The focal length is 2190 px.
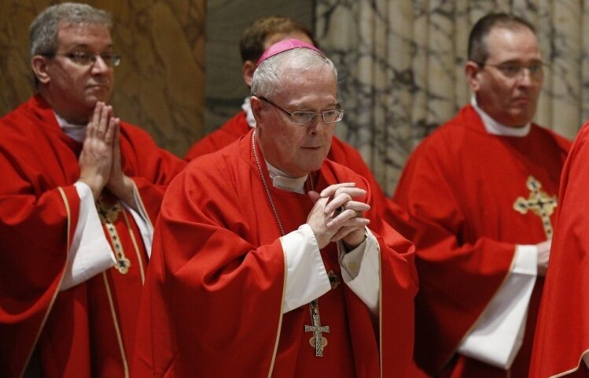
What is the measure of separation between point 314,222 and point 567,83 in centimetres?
615

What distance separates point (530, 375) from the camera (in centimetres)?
796

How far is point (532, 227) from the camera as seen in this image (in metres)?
11.1

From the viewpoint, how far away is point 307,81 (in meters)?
7.86

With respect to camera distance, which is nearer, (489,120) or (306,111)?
(306,111)

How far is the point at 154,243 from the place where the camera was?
26.9ft

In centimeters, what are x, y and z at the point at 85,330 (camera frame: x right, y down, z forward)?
(-92, 62, 959)

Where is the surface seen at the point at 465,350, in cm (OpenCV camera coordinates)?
(84, 79, 1073)

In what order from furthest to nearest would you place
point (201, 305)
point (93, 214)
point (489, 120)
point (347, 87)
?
point (347, 87) > point (489, 120) > point (93, 214) > point (201, 305)

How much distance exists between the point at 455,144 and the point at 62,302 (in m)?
2.73

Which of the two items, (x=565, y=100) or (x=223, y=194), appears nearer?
(x=223, y=194)

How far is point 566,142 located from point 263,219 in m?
4.21

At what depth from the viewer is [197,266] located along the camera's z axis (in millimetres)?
7629

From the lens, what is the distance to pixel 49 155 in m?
10.1

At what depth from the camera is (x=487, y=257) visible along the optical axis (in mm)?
10719

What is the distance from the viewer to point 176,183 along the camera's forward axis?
26.9ft

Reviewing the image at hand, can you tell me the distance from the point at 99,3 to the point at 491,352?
143 inches

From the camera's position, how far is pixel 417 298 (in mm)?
11180

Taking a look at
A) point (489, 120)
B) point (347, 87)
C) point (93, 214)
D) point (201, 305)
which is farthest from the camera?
point (347, 87)

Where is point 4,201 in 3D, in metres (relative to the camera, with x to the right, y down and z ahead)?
(-1.25, 0.05, 9.45)

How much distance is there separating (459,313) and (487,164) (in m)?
0.99

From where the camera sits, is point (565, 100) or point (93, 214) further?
point (565, 100)

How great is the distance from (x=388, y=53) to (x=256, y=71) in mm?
5945
